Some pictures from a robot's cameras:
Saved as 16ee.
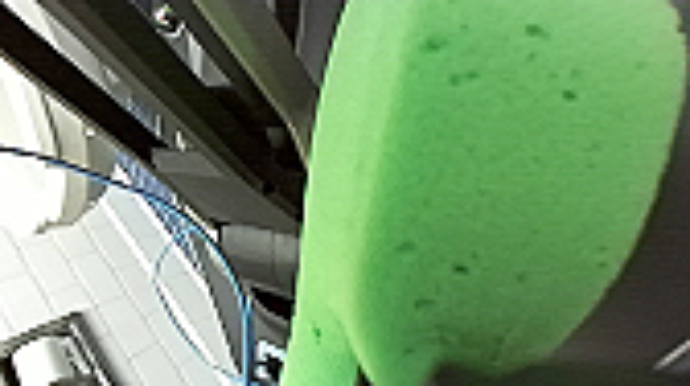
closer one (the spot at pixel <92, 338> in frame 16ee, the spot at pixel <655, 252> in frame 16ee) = the spot at pixel <655, 252> in frame 16ee
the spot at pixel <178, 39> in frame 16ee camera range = 47.6 cm
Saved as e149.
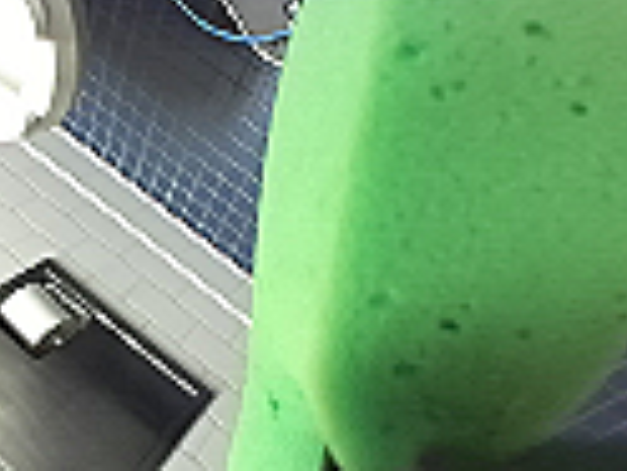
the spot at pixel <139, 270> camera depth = 99.9 cm
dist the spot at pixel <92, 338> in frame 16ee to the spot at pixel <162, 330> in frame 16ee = 17.8 cm
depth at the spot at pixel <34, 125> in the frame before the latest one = 44.8 cm
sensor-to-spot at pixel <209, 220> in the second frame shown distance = 108.3 cm
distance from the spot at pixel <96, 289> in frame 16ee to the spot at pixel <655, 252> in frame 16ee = 128.6 cm
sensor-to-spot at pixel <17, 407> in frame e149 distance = 73.7 cm
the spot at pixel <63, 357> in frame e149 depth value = 81.9 cm
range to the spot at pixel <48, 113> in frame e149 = 55.9 cm
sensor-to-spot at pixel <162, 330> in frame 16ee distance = 108.6 cm
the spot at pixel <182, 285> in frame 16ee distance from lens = 113.1 cm
